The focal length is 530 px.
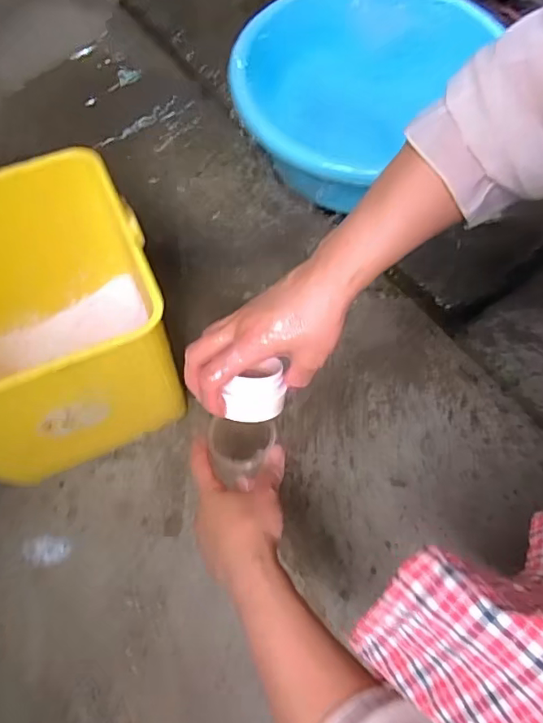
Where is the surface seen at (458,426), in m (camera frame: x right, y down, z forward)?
(0.226, 0.074, 0.619)

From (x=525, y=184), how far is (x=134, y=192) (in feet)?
1.884

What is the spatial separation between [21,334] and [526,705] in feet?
2.128

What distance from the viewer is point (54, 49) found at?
3.142ft

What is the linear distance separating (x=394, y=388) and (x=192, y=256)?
331 millimetres

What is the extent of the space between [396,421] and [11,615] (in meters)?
0.458

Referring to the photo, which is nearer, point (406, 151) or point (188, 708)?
point (406, 151)

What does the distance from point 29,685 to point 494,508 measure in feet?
1.649

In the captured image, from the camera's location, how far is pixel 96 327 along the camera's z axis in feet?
2.359

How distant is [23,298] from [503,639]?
0.600 m

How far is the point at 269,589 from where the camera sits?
0.340 m

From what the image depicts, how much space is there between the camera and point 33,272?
0.607 metres

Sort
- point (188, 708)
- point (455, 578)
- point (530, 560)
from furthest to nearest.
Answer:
point (188, 708), point (530, 560), point (455, 578)

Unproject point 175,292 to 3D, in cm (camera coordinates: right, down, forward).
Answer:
(-12.6, -9.7, 71.1)

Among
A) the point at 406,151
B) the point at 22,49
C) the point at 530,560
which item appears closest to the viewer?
the point at 530,560

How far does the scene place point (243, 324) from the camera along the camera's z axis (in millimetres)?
383

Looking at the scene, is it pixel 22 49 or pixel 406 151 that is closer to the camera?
pixel 406 151

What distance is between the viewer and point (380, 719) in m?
0.275

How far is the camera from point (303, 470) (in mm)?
606

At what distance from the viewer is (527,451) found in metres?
0.599

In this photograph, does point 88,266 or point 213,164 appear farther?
point 213,164

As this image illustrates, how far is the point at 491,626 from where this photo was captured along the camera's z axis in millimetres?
197

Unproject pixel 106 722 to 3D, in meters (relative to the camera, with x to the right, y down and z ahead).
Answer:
(-0.151, 0.335, 0.514)
